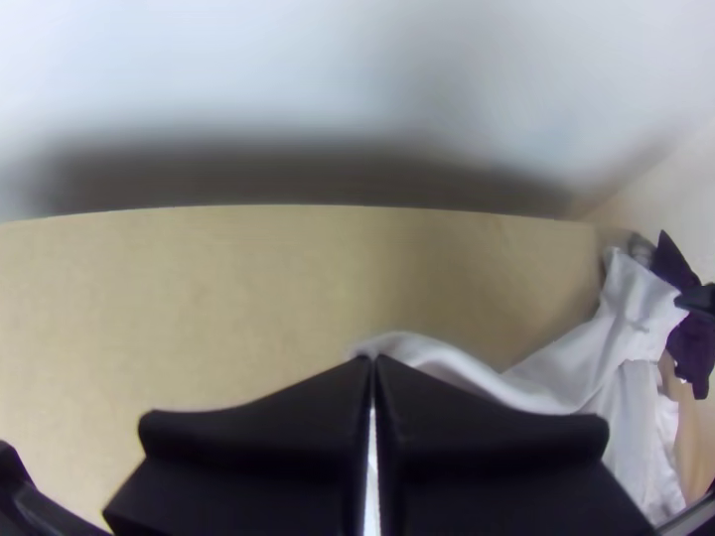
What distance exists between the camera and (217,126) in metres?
0.38

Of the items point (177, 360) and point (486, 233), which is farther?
point (486, 233)

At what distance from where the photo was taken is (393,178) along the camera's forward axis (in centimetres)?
57.5

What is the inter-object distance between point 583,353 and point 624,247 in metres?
0.38

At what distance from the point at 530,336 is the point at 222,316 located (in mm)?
275

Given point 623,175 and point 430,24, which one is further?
point 623,175

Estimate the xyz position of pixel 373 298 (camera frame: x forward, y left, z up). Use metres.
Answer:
(0.252, -0.012, -0.022)

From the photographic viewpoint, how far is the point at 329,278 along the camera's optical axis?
0.25 metres

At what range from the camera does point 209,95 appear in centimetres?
33.7

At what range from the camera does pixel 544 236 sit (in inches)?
15.32

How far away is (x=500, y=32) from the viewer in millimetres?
320

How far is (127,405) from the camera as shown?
0.15 meters

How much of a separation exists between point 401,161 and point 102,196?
48.1 centimetres

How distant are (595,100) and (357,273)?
0.55 m

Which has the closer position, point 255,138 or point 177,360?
point 177,360

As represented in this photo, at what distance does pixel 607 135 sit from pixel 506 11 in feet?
1.50

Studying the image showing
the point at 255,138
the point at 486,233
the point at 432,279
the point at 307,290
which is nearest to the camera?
the point at 307,290

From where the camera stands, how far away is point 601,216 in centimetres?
97.4

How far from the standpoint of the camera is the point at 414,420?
1.92 inches

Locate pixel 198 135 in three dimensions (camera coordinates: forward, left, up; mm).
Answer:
(384, 206, 171)

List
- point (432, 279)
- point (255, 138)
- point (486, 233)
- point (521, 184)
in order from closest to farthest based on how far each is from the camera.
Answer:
point (432, 279) < point (486, 233) < point (255, 138) < point (521, 184)

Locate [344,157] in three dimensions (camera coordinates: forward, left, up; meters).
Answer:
(0.496, 0.021, 0.166)

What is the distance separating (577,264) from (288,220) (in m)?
0.38
